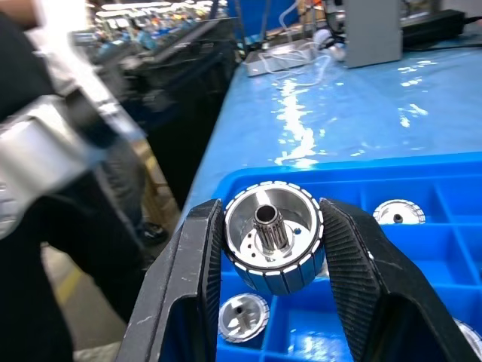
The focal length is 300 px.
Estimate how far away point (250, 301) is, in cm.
19.0
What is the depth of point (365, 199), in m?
0.223
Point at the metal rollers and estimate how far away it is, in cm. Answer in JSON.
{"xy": [275, 240], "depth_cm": 8.8}
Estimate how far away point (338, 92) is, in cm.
53.5
